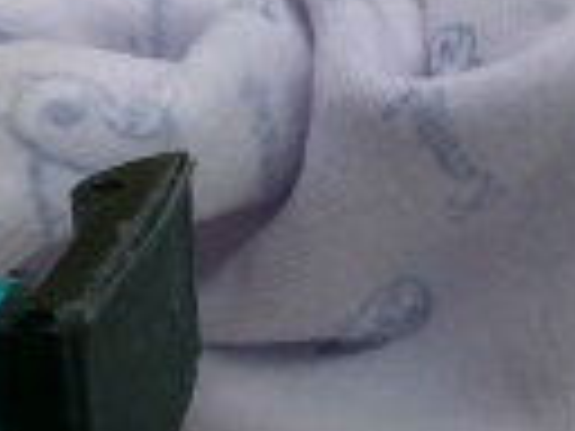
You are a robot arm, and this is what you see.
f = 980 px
Prompt: What's the z-distance of pixel (433, 428) from the camera? I need it in inches.
Response: The camera sees pixel (433, 428) at a depth of 5.6 in.

Prompt: What's the z-distance of pixel (429, 204) from the camera? I need it in inches.
Response: The camera sees pixel (429, 204) at a depth of 5.4 in.

Prompt: What's the z-distance of pixel (487, 383) from the camera? I need it in inches.
Response: The camera sees pixel (487, 383) at a depth of 5.7 in.

Prompt: What's the z-distance of pixel (420, 235) from the camera? I need it in inches.
Response: The camera sees pixel (420, 235) at a depth of 5.5 in.

Prompt: What's the z-distance of pixel (253, 163) from the camera? I need it in inches.
Response: The camera sees pixel (253, 163) at a depth of 5.4 in.

Prompt: What's the z-distance of pixel (455, 204) from the camera? I need it in inches.
Response: The camera sees pixel (455, 204) at a depth of 5.4 in.

